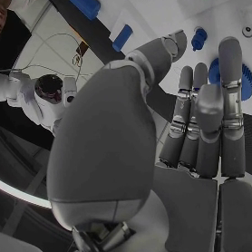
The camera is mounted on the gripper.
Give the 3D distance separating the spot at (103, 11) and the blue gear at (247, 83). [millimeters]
268 millimeters
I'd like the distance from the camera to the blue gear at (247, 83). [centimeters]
8.5 centimeters
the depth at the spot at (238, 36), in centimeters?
6.5 centimeters
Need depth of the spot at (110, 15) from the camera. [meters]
0.203 meters
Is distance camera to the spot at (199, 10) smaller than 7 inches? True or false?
True
